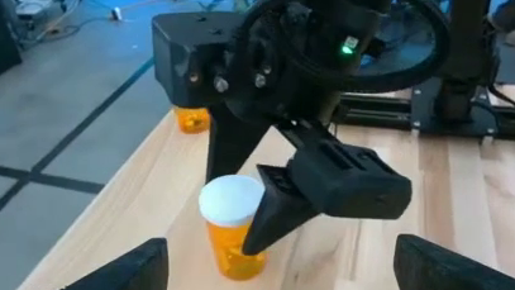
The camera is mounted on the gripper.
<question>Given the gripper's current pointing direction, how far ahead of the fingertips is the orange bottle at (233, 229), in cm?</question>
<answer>Around 14.4 cm forward.</answer>
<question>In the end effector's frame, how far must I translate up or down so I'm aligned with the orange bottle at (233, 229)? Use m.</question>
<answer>It's 0.063 m down in the gripper's frame.</answer>
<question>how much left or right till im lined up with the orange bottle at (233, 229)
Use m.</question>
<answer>It's 0.017 m left.</answer>
